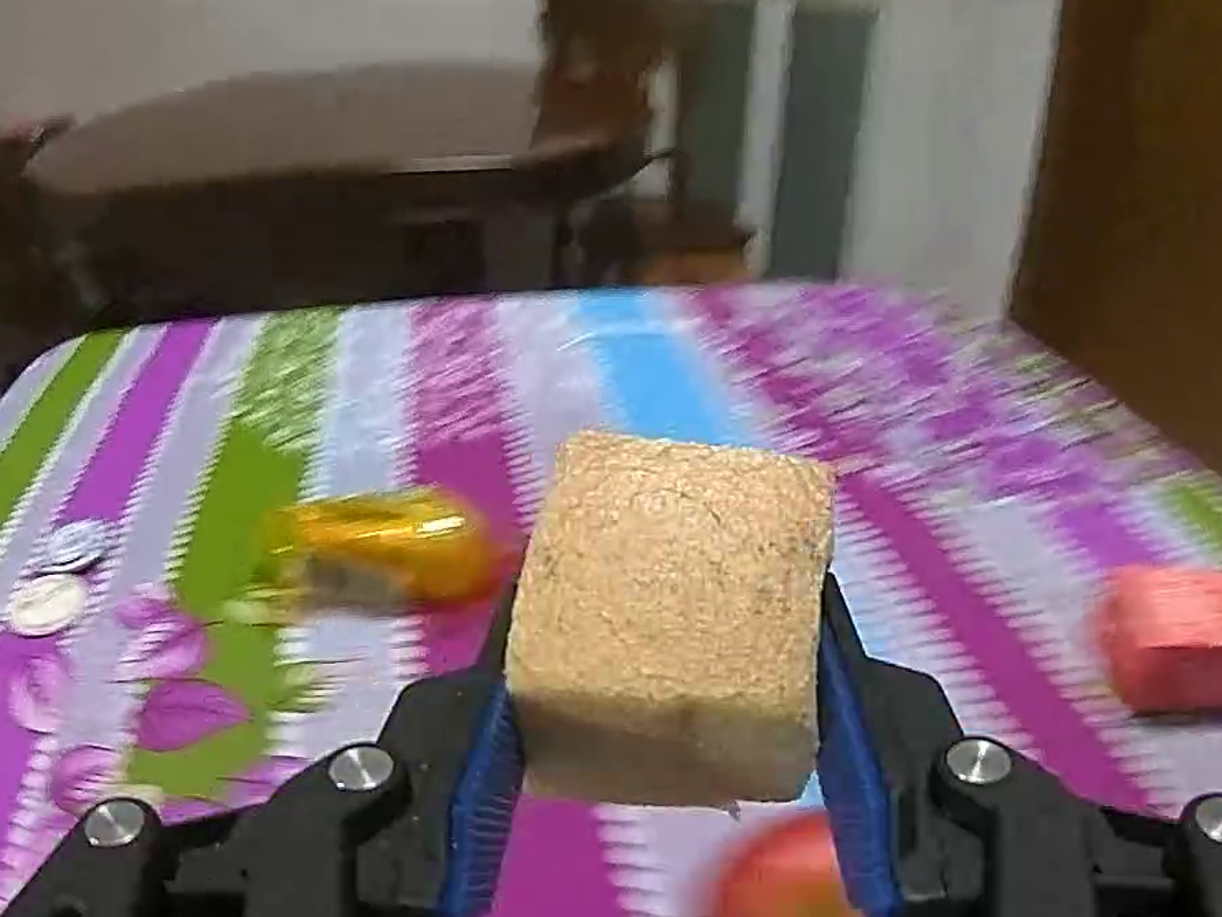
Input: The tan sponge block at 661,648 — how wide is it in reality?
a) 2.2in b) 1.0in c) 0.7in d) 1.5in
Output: d) 1.5in
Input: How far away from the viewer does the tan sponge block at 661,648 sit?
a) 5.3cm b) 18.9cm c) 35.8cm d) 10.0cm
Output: d) 10.0cm
